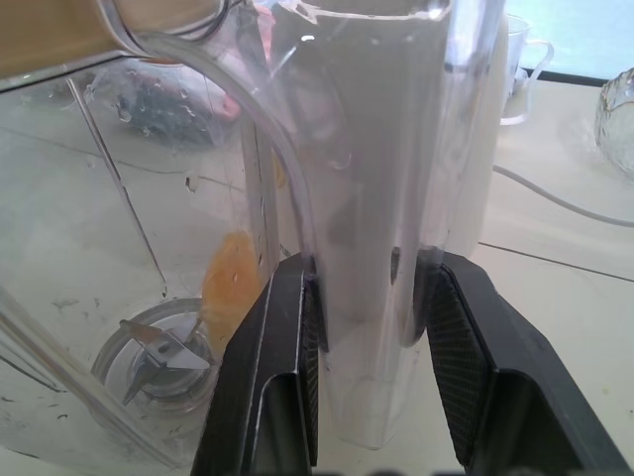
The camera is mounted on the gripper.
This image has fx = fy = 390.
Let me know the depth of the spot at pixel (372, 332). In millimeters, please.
Close to 82 mm.
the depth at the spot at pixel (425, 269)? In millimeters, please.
Roughly 77 mm.
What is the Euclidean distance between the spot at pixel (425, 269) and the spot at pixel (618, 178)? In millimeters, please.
Looks like 367 mm.
